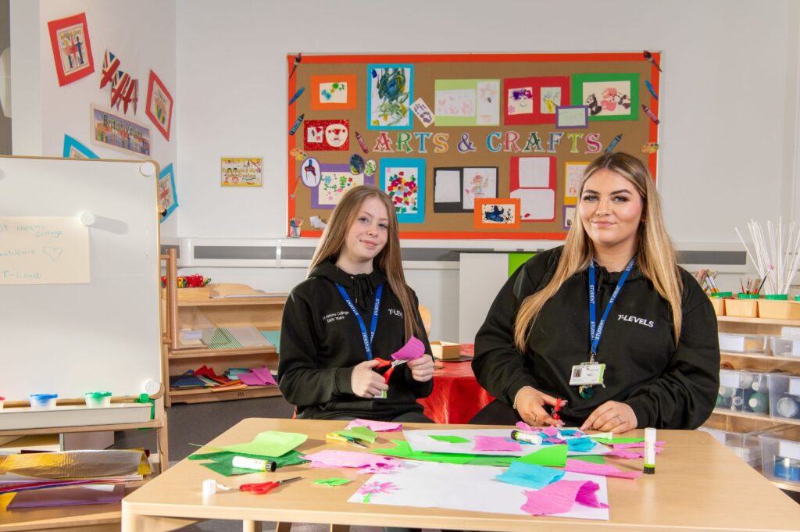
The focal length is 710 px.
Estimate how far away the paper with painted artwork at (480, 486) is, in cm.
97.5
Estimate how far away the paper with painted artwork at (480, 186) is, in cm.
477.7
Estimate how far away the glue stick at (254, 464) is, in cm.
106.1
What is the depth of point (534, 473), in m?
1.044
